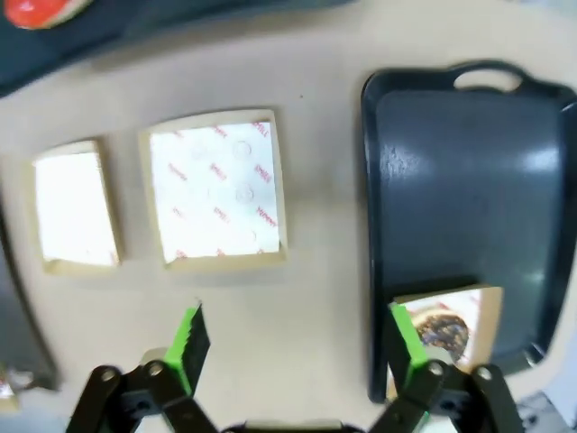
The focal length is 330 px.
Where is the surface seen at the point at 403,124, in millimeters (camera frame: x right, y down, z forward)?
(111, -96, 295)

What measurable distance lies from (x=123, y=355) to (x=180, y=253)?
0.645 ft

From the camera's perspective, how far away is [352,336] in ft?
1.209

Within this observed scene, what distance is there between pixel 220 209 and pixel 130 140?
12.4 centimetres

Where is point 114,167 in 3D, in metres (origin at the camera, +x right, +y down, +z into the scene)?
(-0.192, -0.062, 0.319)

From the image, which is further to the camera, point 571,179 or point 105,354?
point 105,354

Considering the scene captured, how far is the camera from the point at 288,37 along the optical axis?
0.279m

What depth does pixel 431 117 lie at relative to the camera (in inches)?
11.48

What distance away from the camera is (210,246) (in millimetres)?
341

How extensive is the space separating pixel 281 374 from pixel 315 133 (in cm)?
29.4

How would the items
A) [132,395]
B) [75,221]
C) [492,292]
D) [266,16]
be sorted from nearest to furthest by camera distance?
[132,395], [266,16], [492,292], [75,221]

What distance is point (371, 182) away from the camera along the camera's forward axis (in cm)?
29.8

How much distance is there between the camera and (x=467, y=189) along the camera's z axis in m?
0.310

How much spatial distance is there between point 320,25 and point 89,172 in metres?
0.293

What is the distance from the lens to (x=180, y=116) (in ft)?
0.998

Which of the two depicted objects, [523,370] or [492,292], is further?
[523,370]

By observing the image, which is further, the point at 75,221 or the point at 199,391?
the point at 199,391

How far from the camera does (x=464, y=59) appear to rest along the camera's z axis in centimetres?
27.5

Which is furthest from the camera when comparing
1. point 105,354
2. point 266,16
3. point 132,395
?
point 105,354

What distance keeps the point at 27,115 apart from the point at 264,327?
404mm

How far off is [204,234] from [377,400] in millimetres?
294

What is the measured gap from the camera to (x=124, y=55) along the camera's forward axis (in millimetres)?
286

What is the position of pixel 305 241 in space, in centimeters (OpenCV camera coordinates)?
(1.6, 1.8, 33.6)
